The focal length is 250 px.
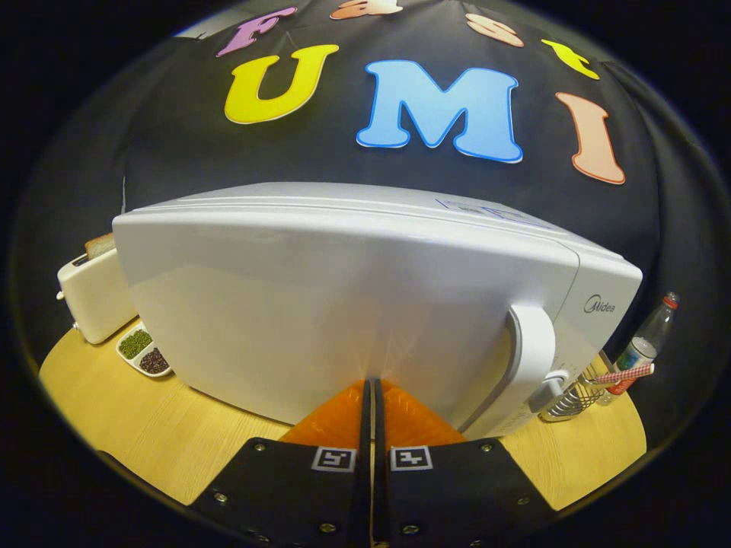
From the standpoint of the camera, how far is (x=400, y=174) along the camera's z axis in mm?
475

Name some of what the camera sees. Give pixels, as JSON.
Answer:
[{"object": "wooden table", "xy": [135, 425]}]

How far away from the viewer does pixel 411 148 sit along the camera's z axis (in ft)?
1.473

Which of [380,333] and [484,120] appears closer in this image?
[380,333]

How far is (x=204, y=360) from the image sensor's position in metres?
0.164

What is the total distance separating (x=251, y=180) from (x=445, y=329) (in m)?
0.583

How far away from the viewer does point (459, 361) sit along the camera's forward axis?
0.386 ft

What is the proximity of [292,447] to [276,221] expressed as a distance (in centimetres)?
10.2

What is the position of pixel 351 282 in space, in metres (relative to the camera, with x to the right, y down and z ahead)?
(-0.006, 0.004, 0.106)

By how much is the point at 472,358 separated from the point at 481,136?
505mm

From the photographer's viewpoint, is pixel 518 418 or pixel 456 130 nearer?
pixel 518 418

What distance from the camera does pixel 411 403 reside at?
0.108 m

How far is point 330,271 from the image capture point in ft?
0.345

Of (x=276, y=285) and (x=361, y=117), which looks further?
(x=361, y=117)

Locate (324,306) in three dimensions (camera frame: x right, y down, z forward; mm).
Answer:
(-19, 17, 114)

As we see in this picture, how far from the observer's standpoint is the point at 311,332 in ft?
0.404

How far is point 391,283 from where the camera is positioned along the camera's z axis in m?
0.103

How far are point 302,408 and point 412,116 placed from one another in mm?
582
